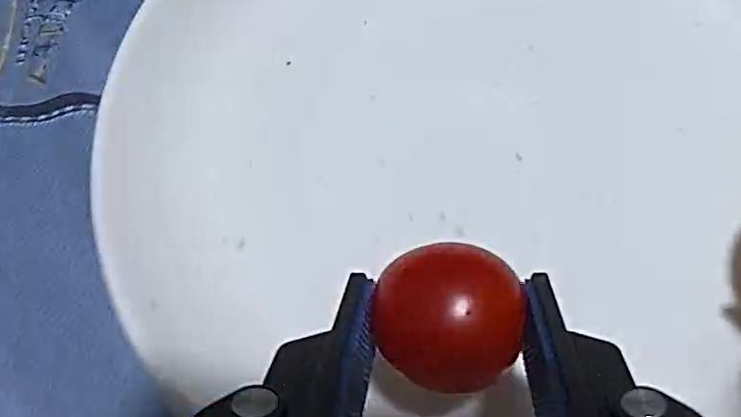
Does the part of the white oval plate at (559, 52) fall inside the left half of the frame?
No
If the camera rolled a full turn around its lens axis, which side of the image would the white oval plate at (559, 52) be on, left or right?
Right
